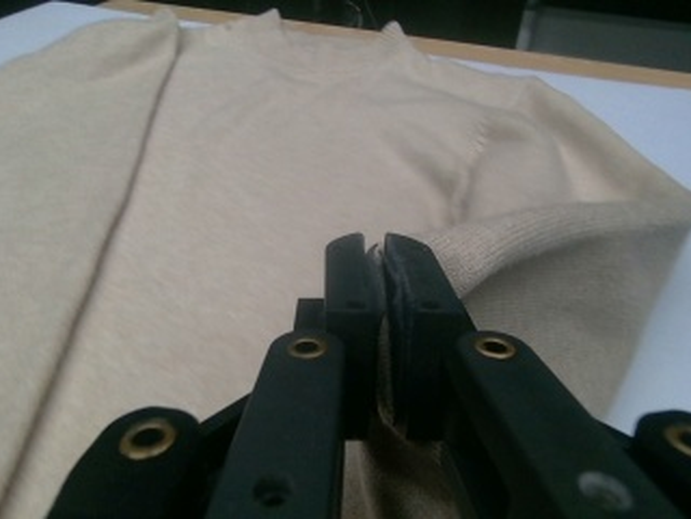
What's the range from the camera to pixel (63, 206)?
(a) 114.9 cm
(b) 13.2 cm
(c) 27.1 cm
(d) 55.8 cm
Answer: (c)
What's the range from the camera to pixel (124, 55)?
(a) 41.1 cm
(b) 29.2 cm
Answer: (a)
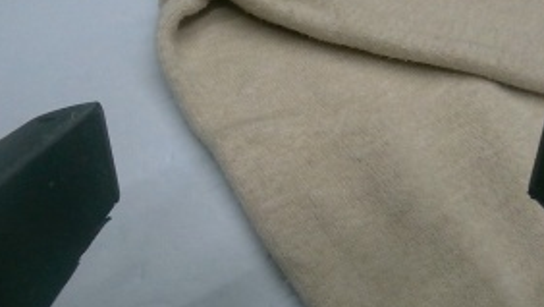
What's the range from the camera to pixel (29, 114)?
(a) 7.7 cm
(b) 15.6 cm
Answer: (b)
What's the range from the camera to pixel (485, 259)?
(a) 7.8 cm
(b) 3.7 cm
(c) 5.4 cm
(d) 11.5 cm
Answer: (d)
